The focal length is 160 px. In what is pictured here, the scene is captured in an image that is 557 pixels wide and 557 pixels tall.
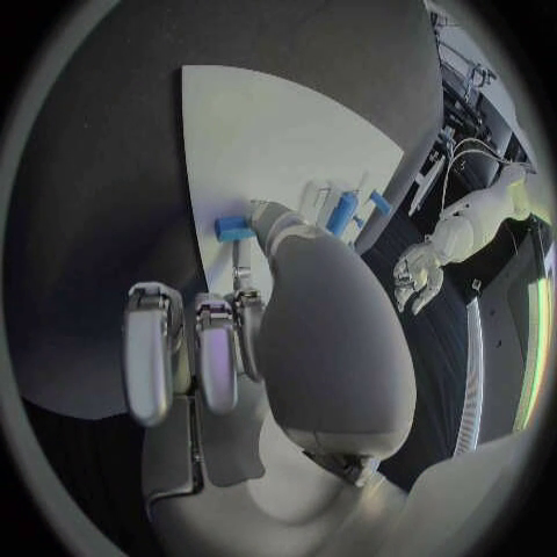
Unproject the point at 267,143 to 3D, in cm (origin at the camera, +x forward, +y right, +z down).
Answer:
(9.8, -0.6, -7.8)

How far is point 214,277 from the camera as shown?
156 mm

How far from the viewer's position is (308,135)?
11.0 cm

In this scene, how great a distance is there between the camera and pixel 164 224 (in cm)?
9.4

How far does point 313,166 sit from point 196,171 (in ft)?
0.355

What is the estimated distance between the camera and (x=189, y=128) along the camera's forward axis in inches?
2.54

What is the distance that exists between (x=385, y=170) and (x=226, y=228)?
30.2 centimetres

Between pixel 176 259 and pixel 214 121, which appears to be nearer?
pixel 214 121

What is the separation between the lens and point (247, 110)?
75 millimetres

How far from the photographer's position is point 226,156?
0.089 meters

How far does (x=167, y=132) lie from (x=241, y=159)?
0.168 ft

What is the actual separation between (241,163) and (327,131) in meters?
0.086

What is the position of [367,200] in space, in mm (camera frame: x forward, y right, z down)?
(248, 171, -115)

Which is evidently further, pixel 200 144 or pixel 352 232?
pixel 352 232

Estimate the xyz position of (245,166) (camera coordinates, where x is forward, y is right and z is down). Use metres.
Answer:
(0.101, -0.022, -0.064)

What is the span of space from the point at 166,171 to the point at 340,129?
0.154 meters

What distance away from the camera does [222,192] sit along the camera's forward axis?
0.340ft

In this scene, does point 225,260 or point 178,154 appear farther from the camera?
point 225,260

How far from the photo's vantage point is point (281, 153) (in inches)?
4.33

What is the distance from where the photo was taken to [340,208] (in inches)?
6.63

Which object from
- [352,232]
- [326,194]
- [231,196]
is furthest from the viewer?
[352,232]

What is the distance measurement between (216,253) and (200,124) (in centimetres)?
8.9

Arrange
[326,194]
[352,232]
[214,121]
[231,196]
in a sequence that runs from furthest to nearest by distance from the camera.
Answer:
[352,232], [326,194], [231,196], [214,121]
